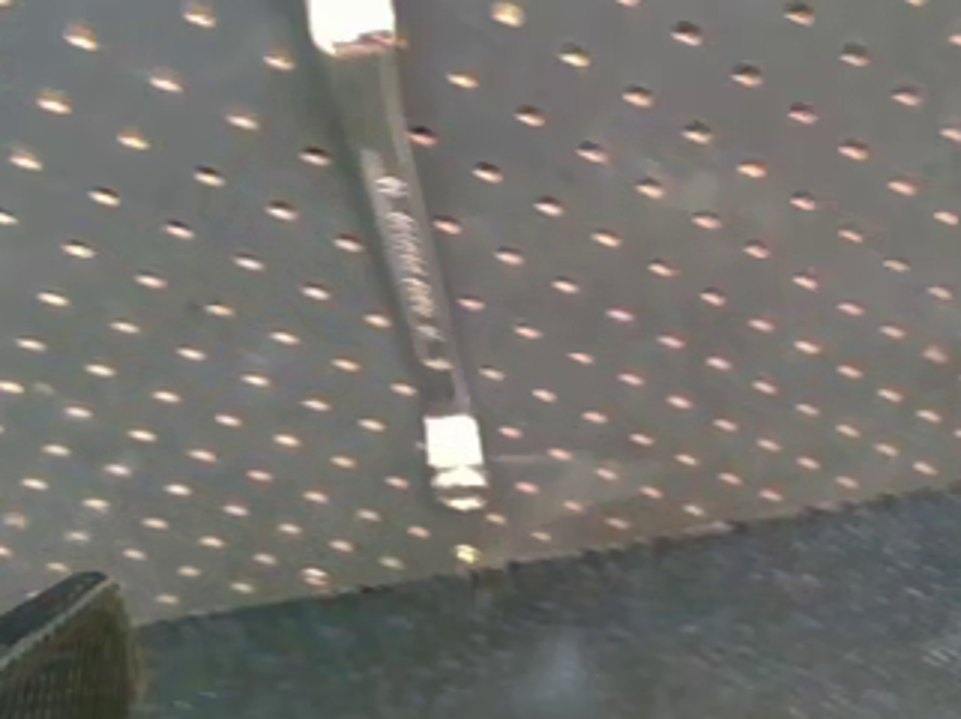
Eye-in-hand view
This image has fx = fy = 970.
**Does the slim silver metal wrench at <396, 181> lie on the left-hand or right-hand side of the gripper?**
left

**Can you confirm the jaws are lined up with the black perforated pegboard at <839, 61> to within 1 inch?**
no

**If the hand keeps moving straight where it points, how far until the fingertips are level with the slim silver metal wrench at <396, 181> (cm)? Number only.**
14.9

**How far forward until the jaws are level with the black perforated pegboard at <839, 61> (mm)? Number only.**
160

